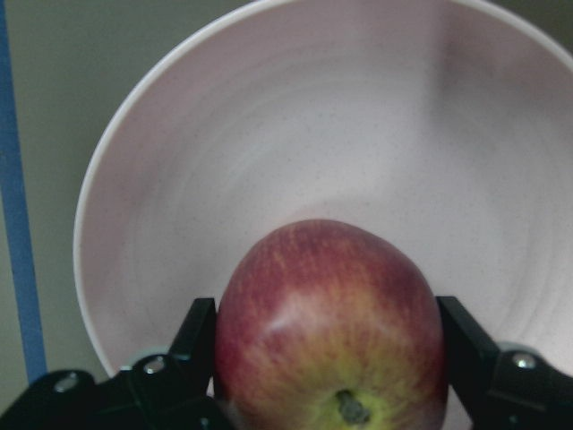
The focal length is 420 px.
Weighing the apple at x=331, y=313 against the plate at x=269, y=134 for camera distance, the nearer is the apple.
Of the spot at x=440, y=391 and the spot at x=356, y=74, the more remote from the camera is the spot at x=356, y=74.
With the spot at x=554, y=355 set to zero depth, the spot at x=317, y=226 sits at -0.028 m.
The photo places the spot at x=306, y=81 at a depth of 0.141 m.
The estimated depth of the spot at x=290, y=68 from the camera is 0.137 m.
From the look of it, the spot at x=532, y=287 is 0.165 m from the camera.
